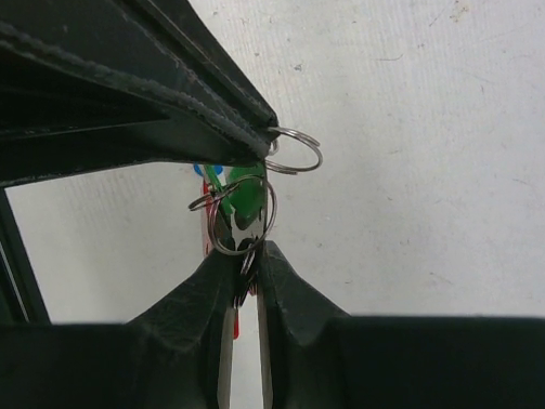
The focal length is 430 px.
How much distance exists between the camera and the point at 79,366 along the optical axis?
0.031 metres

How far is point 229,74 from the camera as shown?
3.68 inches

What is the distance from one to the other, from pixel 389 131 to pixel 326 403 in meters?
0.305

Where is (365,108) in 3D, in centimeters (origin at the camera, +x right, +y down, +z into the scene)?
(6.9, -7.1, 31.7)

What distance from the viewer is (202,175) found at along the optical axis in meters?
0.307

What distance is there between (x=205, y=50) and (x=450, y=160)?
11.36 inches

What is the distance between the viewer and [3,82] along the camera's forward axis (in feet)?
0.246

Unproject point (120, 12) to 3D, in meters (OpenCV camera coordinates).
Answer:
(-0.024, -0.030, 0.065)

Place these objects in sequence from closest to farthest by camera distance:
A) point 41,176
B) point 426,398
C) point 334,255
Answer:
1. point 426,398
2. point 41,176
3. point 334,255

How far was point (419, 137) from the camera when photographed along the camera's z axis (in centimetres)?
32.6

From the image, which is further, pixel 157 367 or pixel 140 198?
pixel 140 198

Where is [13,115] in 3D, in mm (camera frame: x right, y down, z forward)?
(-49, -17, 77)

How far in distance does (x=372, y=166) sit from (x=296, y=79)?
86 mm

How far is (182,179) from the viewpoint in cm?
30.5

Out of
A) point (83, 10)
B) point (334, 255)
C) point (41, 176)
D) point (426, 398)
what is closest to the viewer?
point (426, 398)

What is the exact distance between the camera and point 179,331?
0.234ft

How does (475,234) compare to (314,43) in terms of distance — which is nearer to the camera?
(314,43)

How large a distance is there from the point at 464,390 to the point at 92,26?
63 mm

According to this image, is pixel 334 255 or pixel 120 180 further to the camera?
pixel 334 255

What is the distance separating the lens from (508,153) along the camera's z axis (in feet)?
1.113

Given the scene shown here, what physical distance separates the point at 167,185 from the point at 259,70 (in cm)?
10.5

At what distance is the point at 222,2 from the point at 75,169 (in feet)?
0.759

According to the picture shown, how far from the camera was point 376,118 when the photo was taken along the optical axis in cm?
31.9
